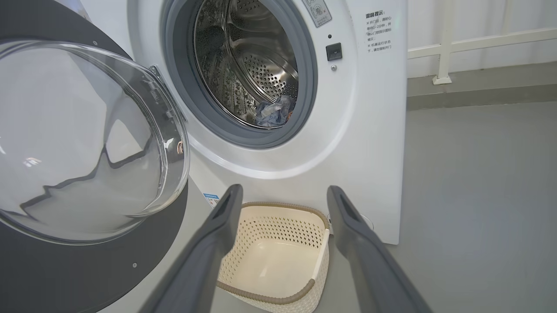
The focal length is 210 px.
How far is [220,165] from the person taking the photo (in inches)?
21.55

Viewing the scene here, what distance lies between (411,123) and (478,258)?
60.3cm

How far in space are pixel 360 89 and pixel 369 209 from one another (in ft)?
0.831

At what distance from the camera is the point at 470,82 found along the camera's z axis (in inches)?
34.69

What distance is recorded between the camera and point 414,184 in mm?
620

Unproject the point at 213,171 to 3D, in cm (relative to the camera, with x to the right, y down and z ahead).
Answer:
(-17.6, 4.1, 58.1)

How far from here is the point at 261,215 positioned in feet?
1.880

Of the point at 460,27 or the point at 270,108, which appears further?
the point at 460,27

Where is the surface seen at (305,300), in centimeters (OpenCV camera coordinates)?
(4.4, 23.4, 34.1)

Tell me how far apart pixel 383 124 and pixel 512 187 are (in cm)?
49.9

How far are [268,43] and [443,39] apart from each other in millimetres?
759

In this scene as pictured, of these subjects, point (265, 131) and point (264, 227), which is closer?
point (265, 131)

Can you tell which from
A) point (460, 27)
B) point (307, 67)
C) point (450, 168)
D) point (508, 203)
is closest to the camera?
point (307, 67)

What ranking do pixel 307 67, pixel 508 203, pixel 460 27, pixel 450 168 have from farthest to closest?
1. pixel 460 27
2. pixel 450 168
3. pixel 508 203
4. pixel 307 67

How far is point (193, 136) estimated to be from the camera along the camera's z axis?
54.1 cm

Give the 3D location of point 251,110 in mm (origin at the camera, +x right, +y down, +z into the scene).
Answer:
(-90, -154, 709)

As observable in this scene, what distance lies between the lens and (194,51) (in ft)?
1.525

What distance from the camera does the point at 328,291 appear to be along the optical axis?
453mm

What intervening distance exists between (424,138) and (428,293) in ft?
1.875

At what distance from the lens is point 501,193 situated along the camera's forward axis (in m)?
0.515

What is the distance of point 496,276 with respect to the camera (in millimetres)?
380

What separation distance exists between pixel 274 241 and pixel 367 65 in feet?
1.633

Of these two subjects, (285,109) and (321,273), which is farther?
(285,109)
